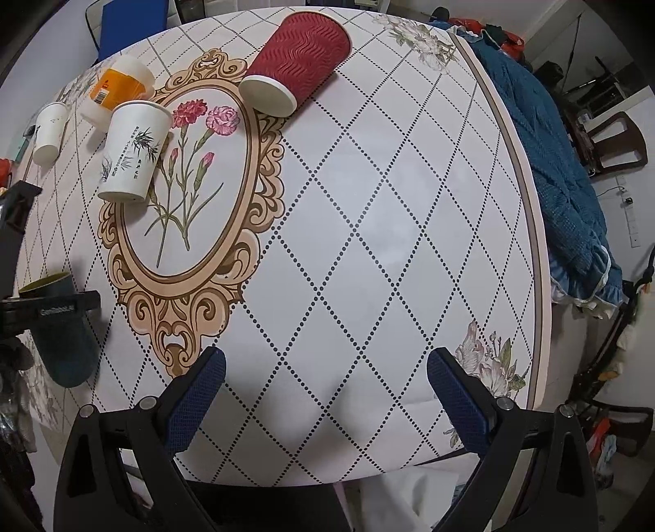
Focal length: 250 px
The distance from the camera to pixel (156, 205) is 20 cm.
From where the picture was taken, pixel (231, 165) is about 21 cm away.
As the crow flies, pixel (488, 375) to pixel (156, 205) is 40 cm.
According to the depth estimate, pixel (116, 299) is 19 cm from the camera.
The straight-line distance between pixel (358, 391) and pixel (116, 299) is 25 cm.
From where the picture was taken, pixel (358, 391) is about 21 cm away.
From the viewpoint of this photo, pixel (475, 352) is 23 cm away.
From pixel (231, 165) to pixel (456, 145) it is 25 cm.
